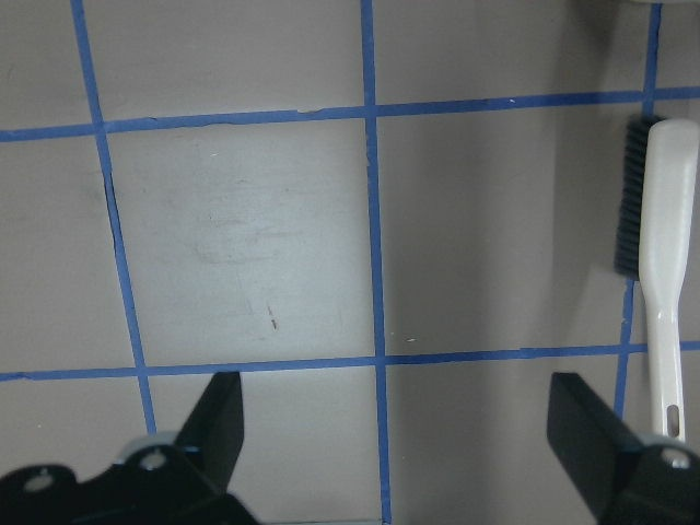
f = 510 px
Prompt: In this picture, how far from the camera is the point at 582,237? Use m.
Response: About 0.469 meters.

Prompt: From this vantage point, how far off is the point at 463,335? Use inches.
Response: About 19.4 inches.

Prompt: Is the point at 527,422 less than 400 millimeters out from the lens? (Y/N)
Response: N.

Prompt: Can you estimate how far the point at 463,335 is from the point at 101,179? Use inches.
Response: About 14.3 inches.

